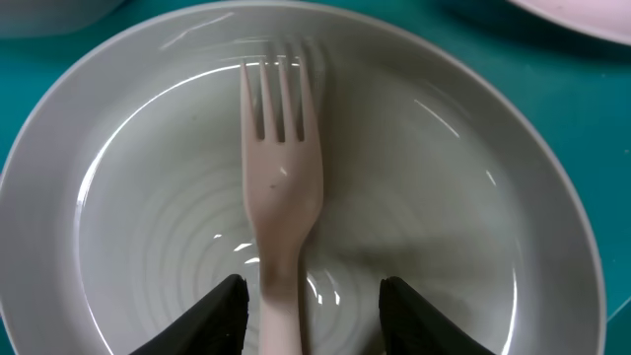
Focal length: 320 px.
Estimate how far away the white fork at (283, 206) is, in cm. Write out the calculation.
True size: about 2.4 cm
Edges: (245, 208), (320, 205)
Size in the image = sqrt((320 - 245)^2 + (208 - 205)^2) = 75 px
Depth = focal length * true size / size in the image = 320 * 2.4 / 75 = 10.2 cm
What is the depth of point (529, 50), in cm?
9.1
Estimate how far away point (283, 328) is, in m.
0.111
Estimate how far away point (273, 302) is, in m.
0.109
